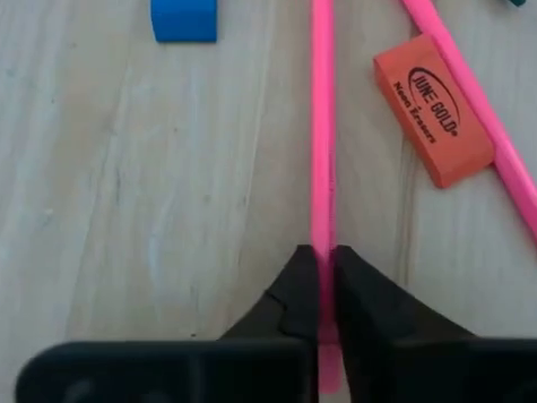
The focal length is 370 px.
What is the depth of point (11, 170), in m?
0.102
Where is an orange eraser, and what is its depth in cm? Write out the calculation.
Location: (419, 87)
Endpoints: (396, 47), (469, 175)
Apparent size = √((469 - 396)² + (175 - 47)²) = 147 px
Actual size ≈ 3.9 cm
Distance from the camera = focal length · actual size / apparent size = 370 · 3.9 / 147 = 9.8 cm
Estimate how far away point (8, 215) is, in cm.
10.0
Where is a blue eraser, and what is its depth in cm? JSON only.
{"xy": [183, 24], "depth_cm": 9.6}
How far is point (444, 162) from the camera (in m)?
0.095
